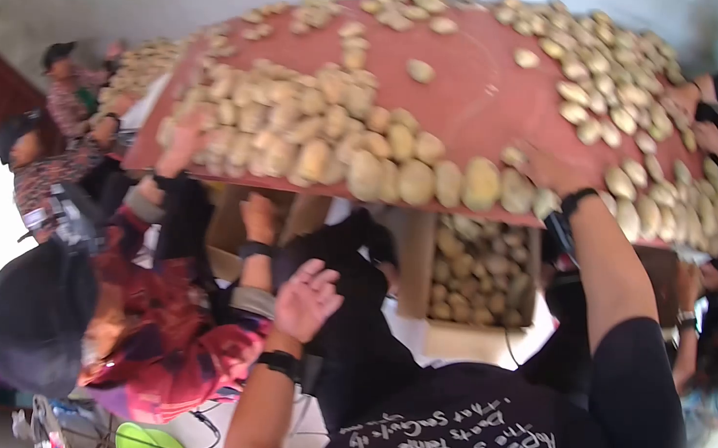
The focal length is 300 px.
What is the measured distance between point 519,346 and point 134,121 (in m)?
1.566

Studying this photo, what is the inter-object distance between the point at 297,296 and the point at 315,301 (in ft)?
0.102

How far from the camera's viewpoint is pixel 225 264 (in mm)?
978

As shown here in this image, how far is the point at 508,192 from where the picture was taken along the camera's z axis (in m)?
0.505

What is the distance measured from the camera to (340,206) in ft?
3.087

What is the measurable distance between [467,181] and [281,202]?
78.0cm

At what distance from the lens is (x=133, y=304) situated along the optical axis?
1.368ft

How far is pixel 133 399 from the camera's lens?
0.938ft

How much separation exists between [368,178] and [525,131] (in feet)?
1.227

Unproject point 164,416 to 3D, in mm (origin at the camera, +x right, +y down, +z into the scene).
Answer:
(-290, 296, 309)

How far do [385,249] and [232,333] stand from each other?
0.522 meters

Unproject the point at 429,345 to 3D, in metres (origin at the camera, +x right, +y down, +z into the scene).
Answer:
(0.175, 0.304, 0.689)

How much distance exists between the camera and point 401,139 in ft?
1.910

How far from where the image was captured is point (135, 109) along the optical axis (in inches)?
39.06

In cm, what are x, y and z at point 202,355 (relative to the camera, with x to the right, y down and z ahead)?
(-25.8, 22.3, 41.5)

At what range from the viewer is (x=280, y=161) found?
22.39 inches

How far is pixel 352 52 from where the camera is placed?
0.710 m
